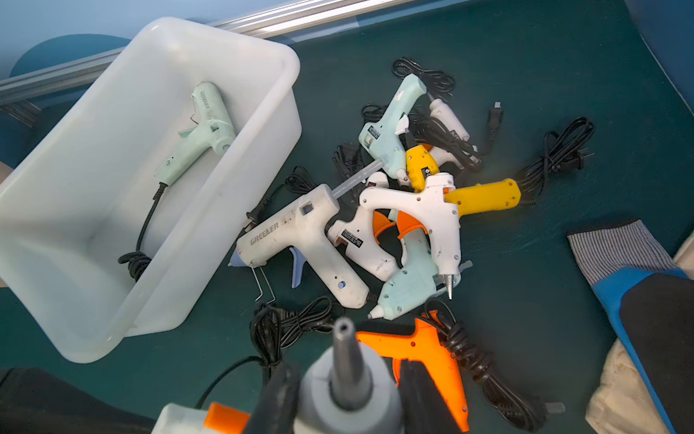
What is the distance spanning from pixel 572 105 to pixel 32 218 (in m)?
0.769

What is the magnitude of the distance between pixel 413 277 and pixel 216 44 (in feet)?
1.356

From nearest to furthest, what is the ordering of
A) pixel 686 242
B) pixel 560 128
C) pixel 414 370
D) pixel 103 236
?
1. pixel 414 370
2. pixel 686 242
3. pixel 560 128
4. pixel 103 236

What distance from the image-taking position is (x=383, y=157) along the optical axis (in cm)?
40.7

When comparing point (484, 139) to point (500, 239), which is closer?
point (500, 239)

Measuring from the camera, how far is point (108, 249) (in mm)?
475

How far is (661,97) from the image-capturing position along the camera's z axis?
399mm

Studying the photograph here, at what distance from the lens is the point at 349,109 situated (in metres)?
0.492

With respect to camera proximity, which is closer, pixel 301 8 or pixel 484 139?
pixel 484 139

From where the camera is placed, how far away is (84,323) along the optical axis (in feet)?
1.026

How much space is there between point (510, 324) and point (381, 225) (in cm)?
17.6

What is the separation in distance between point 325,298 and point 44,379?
251 millimetres

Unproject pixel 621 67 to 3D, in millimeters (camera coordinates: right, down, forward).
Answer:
(379, -192, 426)

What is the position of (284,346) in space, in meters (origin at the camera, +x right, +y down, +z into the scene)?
(-0.077, 0.146, 0.369)

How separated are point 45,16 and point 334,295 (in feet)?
2.232

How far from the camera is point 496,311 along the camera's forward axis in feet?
1.126

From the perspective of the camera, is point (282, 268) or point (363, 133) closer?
point (282, 268)

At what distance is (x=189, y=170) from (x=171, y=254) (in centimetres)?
24.5

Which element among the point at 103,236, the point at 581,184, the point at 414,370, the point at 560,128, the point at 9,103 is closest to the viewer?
the point at 414,370

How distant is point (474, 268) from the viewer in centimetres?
36.5

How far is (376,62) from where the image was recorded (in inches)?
20.44

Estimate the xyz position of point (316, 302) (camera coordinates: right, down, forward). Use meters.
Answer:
(-0.038, 0.098, 0.374)

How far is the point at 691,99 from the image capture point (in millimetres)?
381
